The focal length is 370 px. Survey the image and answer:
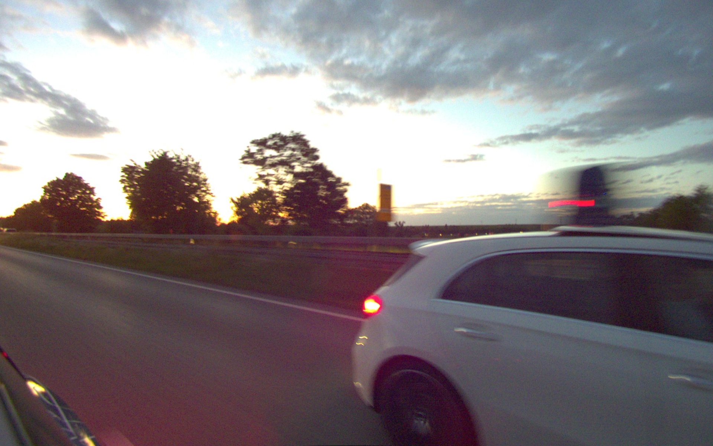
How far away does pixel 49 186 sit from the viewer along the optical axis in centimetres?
7659

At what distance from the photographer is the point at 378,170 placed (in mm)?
24626

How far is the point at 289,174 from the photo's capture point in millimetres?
33164

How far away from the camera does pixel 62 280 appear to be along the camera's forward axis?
10.9 metres

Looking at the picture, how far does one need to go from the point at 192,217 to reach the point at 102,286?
37543mm

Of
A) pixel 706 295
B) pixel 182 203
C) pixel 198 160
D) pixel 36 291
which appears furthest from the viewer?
pixel 198 160

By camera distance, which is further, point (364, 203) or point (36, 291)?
point (364, 203)

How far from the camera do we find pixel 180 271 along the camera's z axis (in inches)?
459

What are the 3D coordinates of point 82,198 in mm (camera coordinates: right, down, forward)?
(-56808, -4826, 78564)

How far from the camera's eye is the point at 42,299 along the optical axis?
26.1ft

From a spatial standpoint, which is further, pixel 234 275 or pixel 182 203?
pixel 182 203

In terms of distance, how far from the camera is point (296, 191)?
29.2 meters

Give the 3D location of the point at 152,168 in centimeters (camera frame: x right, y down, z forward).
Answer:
(-2281, -599, 4263)

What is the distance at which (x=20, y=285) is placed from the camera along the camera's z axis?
1005 cm

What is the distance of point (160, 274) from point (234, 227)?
4969 centimetres

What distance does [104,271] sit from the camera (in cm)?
1291

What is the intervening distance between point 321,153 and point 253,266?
82.8ft

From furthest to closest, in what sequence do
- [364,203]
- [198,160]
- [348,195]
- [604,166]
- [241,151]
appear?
[198,160] > [241,151] > [348,195] > [364,203] > [604,166]

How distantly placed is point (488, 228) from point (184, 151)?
47933 mm

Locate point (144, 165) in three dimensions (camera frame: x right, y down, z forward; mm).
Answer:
(-27522, -7277, 49294)

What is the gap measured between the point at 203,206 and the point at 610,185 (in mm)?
44235

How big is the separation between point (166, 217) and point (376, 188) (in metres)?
32.5

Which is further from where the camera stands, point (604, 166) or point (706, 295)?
point (604, 166)
